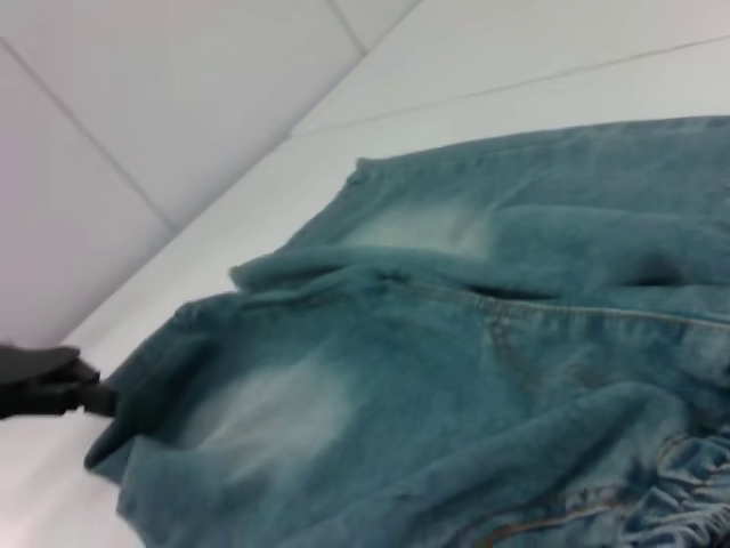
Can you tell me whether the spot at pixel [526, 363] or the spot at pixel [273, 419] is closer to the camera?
spot at pixel [526, 363]
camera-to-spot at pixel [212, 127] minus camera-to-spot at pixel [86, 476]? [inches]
16.7
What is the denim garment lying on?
A white surface
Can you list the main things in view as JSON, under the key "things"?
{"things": ["denim garment", "black gripper", "white surface", "pale panelled wall"]}
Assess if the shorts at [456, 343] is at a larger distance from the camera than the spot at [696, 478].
yep
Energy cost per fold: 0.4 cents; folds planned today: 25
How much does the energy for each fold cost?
The energy for each fold costs 0.4 cents.
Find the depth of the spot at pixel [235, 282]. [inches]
23.5
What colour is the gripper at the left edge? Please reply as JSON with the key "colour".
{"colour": "black"}
